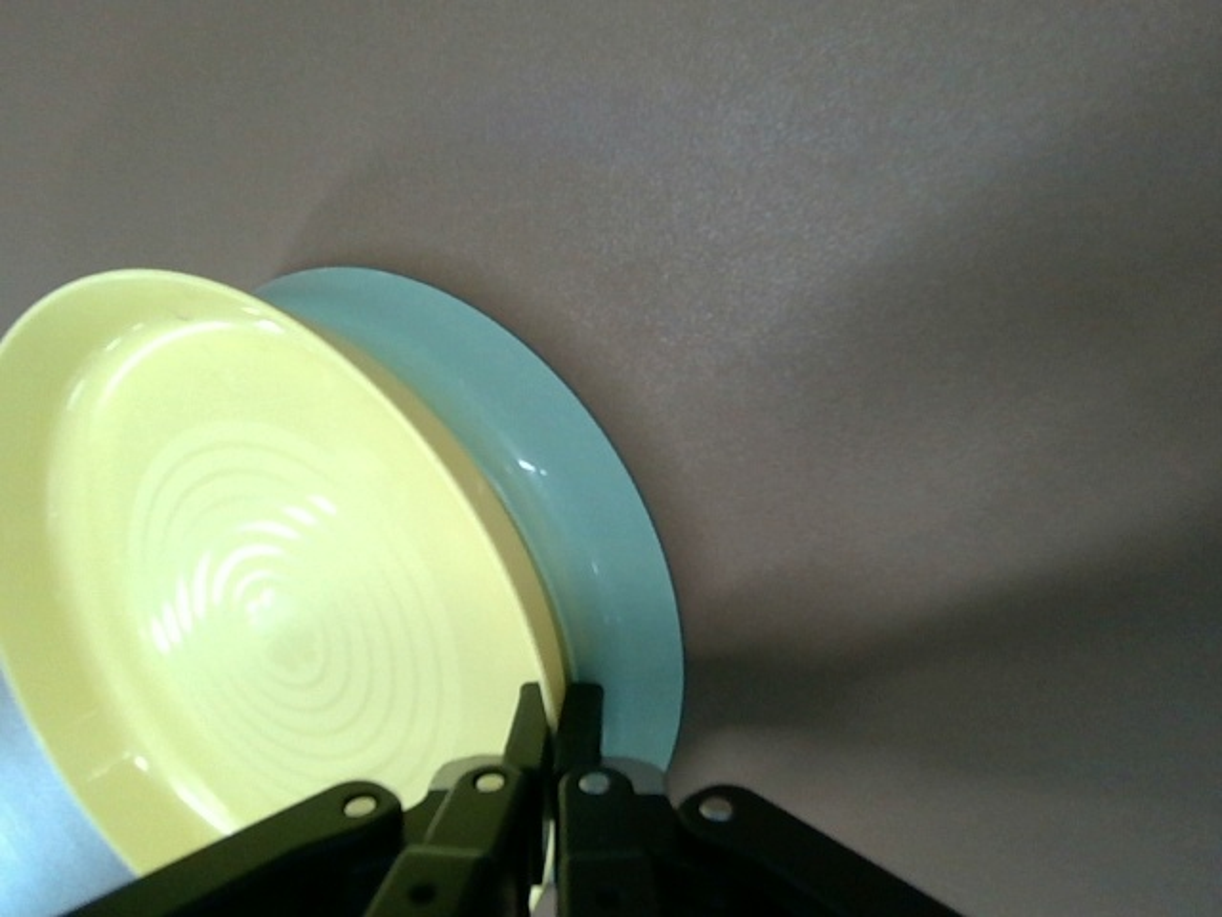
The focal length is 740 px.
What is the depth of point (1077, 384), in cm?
12.1
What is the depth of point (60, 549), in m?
0.207
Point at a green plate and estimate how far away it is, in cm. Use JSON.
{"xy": [602, 514], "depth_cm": 15.6}
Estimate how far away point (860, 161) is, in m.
0.127
